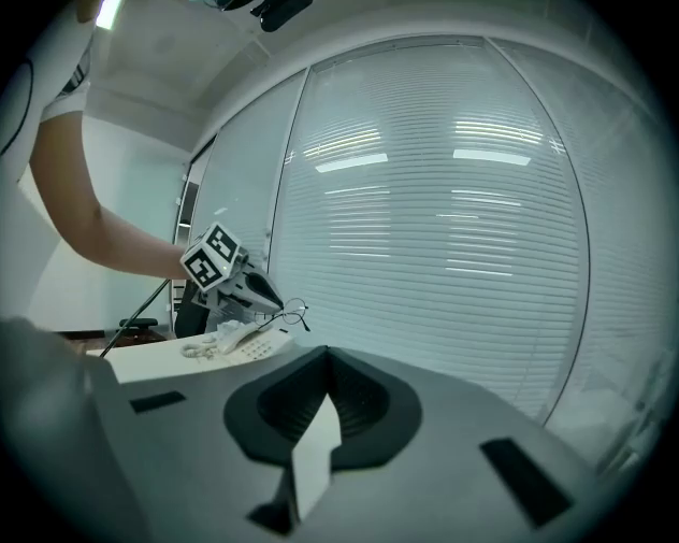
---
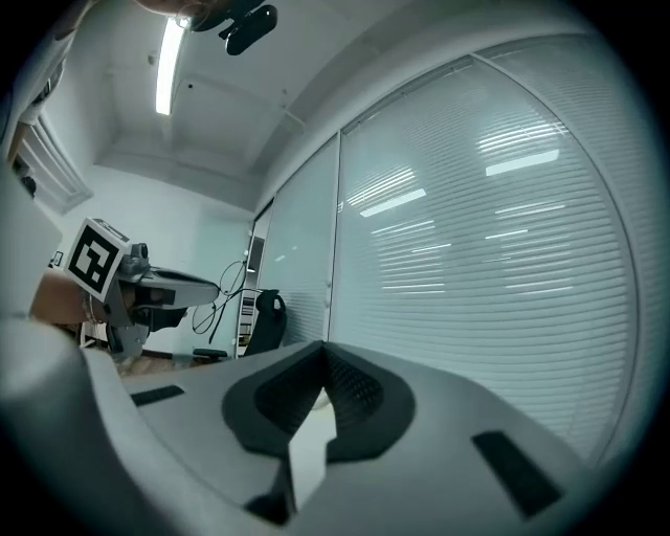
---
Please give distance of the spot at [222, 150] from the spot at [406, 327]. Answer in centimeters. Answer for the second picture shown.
386.5 cm.
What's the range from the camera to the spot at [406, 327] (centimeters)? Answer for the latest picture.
44.8 cm.
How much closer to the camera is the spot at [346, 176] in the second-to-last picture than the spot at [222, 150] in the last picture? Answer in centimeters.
177.8 cm.
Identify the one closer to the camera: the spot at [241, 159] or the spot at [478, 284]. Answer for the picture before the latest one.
The spot at [478, 284].
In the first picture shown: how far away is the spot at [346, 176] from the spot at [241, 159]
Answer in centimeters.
76.5 cm.
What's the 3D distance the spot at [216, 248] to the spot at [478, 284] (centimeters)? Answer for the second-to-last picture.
52.9 cm.
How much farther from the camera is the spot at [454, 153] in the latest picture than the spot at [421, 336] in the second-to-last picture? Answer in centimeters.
6.1 cm.
